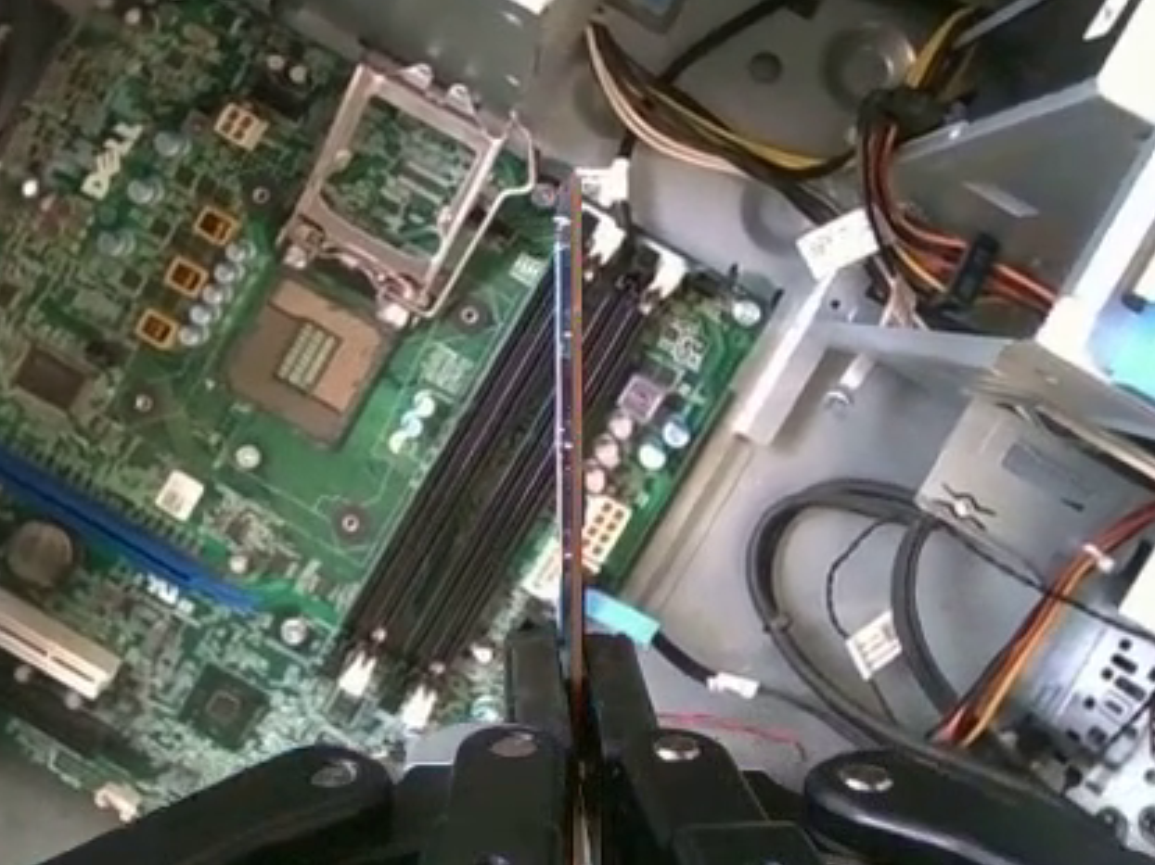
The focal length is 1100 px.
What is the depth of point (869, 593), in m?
0.354
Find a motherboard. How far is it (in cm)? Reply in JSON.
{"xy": [187, 504], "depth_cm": 34.6}
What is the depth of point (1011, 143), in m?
0.241
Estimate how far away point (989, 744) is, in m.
0.314
